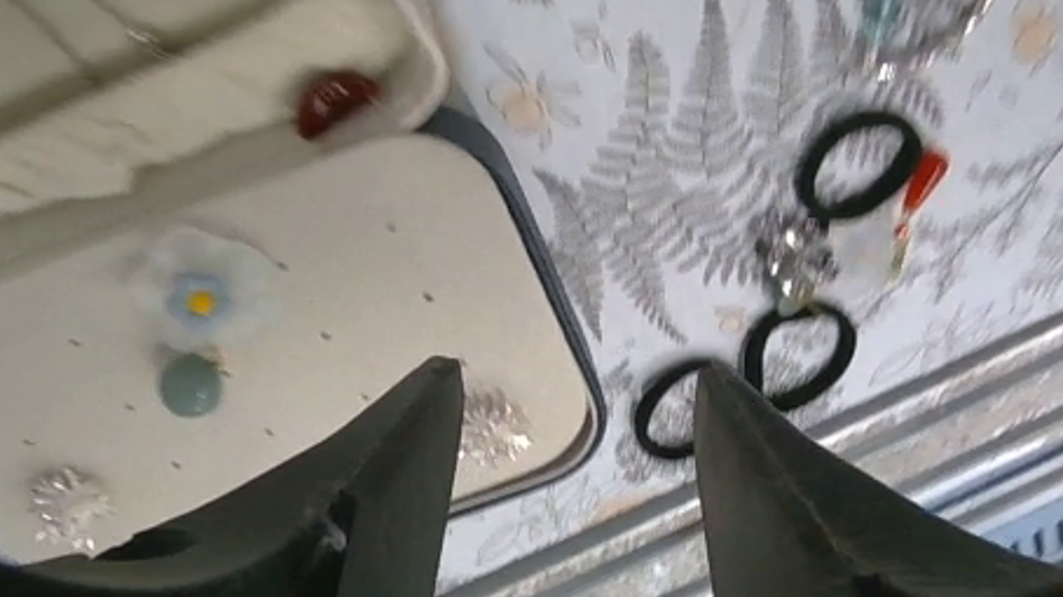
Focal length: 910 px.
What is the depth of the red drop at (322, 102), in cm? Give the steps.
Physical size ≈ 1.7 cm
Endpoints: (297, 118), (363, 77)
Size in pixels = √((363 - 297)² + (118 - 77)²) = 78 px
Depth = focal length × physical size / size in pixels = 910 × 1.7 / 78 = 19.8 cm
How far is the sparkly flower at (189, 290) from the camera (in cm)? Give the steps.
Physical size ≈ 3.0 cm
Endpoints: (135, 274), (267, 314)
Size in pixels = √((267 - 135)² + (314 - 274)²) = 138 px
Depth = focal length × physical size / size in pixels = 910 × 3.0 / 138 = 19.8 cm
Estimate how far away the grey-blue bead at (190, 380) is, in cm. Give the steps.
Physical size ≈ 1.5 cm
Endpoints: (190, 354), (190, 415)
Size in pixels = 415 - 354 = 61 px
Depth = focal length × physical size / size in pixels = 910 × 1.5 / 61 = 22.4 cm
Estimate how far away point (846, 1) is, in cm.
25.0
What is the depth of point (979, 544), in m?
0.079
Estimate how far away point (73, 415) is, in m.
0.216
